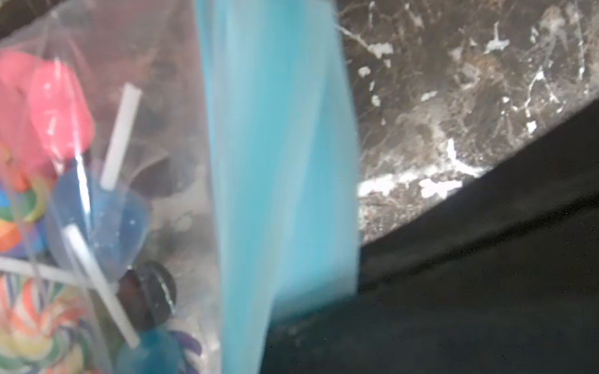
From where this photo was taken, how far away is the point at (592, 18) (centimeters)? 22.6
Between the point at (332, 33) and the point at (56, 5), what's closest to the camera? point at (56, 5)
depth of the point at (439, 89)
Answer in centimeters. 18.0
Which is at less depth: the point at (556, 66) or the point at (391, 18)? point at (391, 18)
